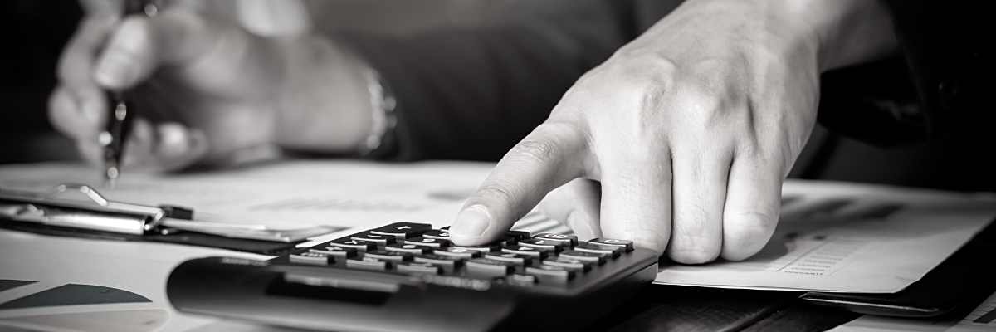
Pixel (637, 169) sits 15 in from the camera.
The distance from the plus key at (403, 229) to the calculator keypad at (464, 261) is 2 in.
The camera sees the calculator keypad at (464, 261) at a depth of 13 in.
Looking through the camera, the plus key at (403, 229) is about 15 in away.
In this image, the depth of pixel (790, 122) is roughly 16 in.
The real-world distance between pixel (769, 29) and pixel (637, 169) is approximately 3 in.
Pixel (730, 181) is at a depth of 16 in.
